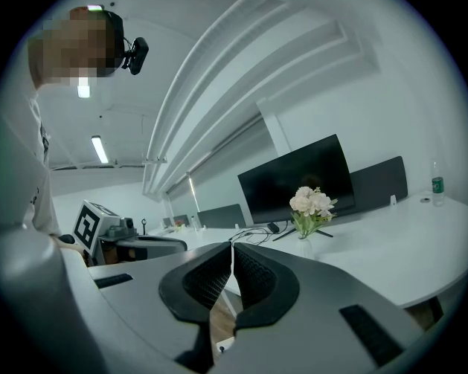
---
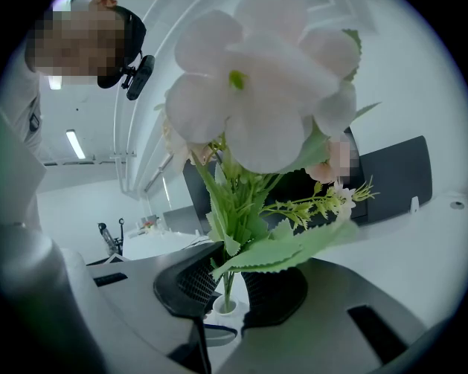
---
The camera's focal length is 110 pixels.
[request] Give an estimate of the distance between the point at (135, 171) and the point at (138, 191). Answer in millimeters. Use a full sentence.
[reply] The estimated distance from the point at (138, 191) to the point at (135, 171) is 1149 millimetres.
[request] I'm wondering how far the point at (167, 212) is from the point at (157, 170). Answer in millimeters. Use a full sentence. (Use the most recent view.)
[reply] From the point at (157, 170) to the point at (167, 212) it is 1094 millimetres.
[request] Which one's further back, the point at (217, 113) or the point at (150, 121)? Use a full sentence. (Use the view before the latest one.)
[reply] Measured from the camera, the farther of the point at (217, 113) and the point at (150, 121) is the point at (150, 121).
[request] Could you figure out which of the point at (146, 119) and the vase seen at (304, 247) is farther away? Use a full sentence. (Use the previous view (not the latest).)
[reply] When the point at (146, 119) and the vase seen at (304, 247) are compared by camera distance, the farther is the point at (146, 119).
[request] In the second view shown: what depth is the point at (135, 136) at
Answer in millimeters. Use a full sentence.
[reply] Seen from the camera, the point at (135, 136) lies at a depth of 1032 millimetres.
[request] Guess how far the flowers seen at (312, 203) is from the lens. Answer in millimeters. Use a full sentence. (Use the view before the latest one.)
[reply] The flowers seen at (312, 203) is at a depth of 286 millimetres.
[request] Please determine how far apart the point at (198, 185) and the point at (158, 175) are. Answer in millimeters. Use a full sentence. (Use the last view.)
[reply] Measured in 3D, the distance from the point at (198, 185) to the point at (158, 175) is 1859 millimetres.
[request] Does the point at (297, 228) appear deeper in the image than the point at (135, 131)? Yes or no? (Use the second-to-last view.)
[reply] no
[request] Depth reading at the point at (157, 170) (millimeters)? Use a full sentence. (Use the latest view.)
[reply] The point at (157, 170) is at a depth of 1763 millimetres.
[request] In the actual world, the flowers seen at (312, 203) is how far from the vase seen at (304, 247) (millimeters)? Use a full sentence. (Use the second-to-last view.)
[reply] Between the flowers seen at (312, 203) and the vase seen at (304, 247), the distance is 160 millimetres.
